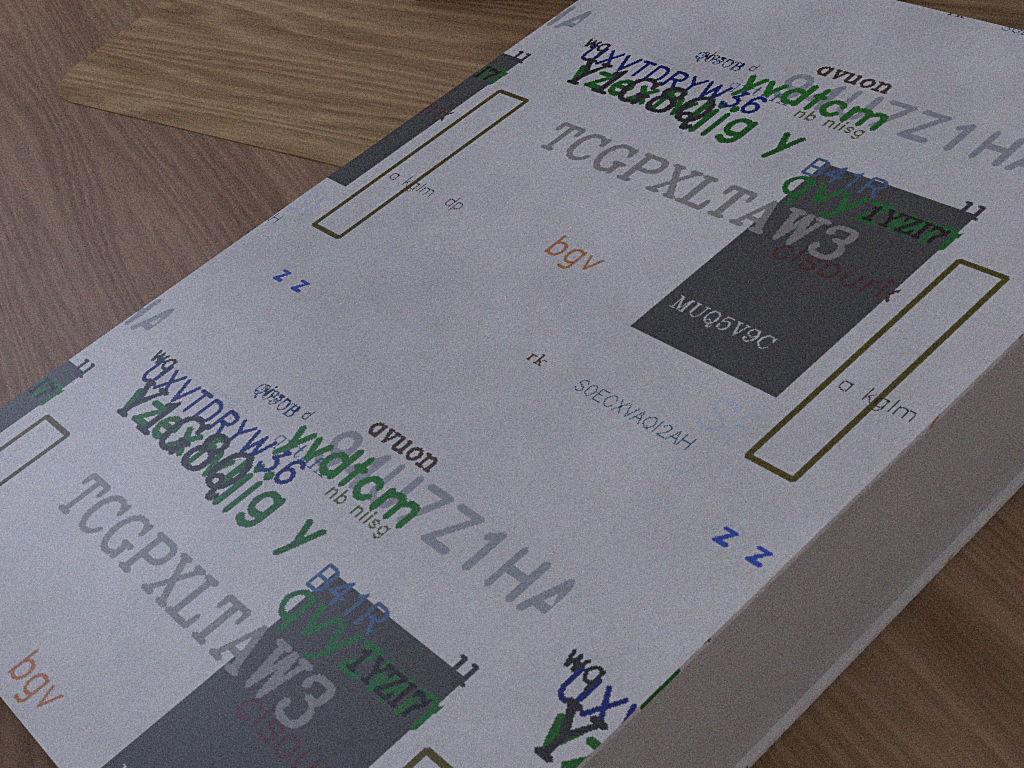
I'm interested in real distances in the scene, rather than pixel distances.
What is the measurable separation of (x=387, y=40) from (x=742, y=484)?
25.7 cm

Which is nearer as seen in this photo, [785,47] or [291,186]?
[785,47]

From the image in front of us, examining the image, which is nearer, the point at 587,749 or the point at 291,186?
the point at 587,749

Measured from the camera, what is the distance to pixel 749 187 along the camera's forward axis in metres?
0.29

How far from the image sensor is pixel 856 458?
23.2 centimetres

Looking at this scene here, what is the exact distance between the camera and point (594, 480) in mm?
243

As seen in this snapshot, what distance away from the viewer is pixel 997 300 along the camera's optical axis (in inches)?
9.81

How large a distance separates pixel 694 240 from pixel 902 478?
6.8cm

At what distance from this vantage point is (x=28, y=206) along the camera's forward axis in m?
0.43

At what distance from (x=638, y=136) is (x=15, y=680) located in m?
0.16

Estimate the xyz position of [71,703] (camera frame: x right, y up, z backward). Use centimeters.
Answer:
(-7.0, -5.1, -23.8)

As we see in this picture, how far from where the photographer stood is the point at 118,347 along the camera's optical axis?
0.31m

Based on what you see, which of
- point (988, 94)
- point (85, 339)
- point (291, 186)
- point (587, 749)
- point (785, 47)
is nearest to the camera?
point (587, 749)

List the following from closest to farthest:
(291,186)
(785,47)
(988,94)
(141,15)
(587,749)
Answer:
(587,749) < (988,94) < (785,47) < (291,186) < (141,15)

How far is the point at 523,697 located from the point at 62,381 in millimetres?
136

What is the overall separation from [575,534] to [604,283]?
0.203 ft

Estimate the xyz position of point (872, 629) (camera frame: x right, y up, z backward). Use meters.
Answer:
(0.060, -0.041, -0.248)

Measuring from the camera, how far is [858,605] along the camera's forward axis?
24.3cm

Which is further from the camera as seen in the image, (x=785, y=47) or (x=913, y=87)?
(x=785, y=47)

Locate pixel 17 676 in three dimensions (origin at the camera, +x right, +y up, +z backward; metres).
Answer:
(-0.081, -0.048, -0.246)

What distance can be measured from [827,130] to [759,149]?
0.045 feet

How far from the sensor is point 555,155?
0.32 metres

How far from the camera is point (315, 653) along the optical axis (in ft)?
0.76
